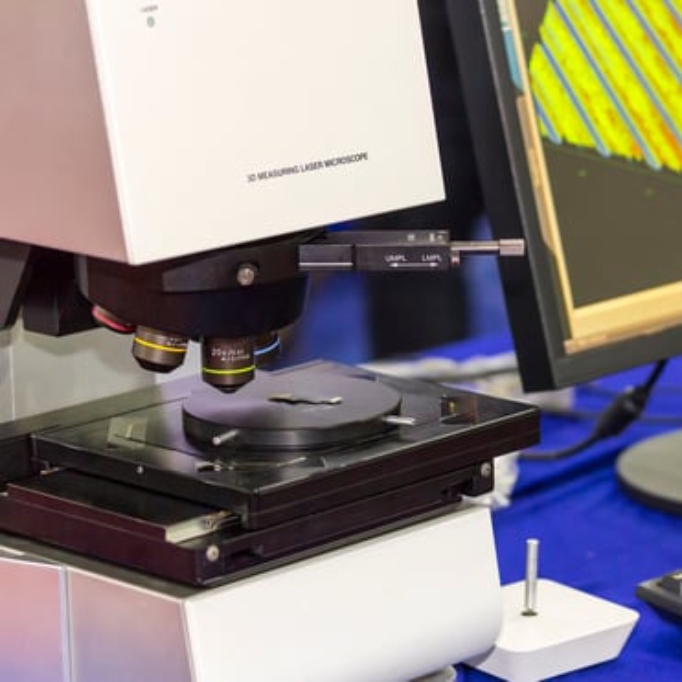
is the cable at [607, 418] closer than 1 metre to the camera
no

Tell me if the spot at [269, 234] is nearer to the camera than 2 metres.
yes

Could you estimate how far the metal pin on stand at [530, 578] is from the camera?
1.63 metres

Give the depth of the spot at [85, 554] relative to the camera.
1.48 metres

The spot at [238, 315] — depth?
1.47 metres

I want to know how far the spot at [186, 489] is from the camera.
1.46 metres

